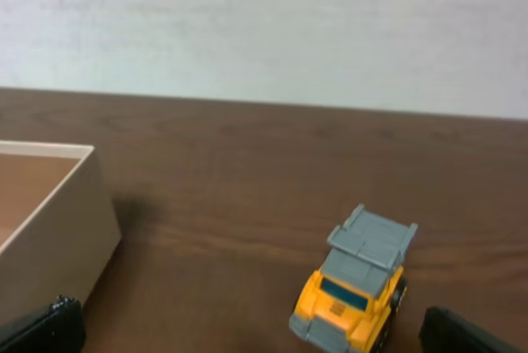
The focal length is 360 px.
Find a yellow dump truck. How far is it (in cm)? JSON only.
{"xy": [347, 305], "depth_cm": 23.4}
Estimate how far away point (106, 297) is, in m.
0.30
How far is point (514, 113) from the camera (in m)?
0.54
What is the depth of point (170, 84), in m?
0.61
